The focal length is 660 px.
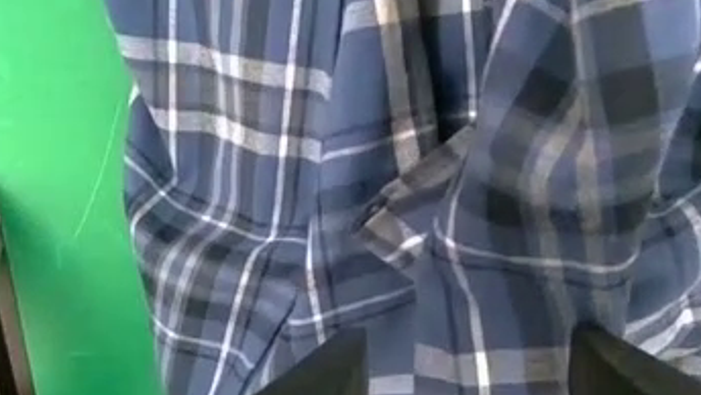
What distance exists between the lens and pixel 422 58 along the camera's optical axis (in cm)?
14.6

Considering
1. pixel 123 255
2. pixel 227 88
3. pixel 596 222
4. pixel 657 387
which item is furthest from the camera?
pixel 123 255

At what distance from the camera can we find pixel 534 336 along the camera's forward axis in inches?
4.40

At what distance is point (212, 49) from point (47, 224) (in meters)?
0.096

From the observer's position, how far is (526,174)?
108 millimetres

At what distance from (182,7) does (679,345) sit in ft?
0.486

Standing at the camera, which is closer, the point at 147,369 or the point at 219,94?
the point at 219,94

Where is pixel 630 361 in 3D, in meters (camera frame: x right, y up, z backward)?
(0.038, -0.022, -0.084)

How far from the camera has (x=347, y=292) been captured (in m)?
0.151

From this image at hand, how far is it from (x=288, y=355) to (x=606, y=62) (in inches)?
4.09

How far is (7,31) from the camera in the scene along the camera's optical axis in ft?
0.696

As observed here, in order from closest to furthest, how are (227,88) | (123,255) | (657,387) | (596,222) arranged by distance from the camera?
(657,387) → (596,222) → (227,88) → (123,255)

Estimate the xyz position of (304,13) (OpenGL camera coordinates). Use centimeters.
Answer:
(-1.1, 4.5, -16.8)

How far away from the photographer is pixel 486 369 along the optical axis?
11.6 cm

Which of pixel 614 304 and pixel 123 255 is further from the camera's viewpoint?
pixel 123 255

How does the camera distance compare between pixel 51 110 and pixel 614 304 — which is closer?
pixel 614 304

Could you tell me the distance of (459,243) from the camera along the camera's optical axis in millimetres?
115

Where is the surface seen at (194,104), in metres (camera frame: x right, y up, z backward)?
(-0.042, 0.025, -0.188)

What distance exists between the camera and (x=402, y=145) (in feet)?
0.477

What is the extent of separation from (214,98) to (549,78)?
0.350 feet

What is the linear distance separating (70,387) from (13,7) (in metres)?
0.133

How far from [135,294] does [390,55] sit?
5.63 inches

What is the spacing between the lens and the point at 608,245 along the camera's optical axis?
0.103 meters
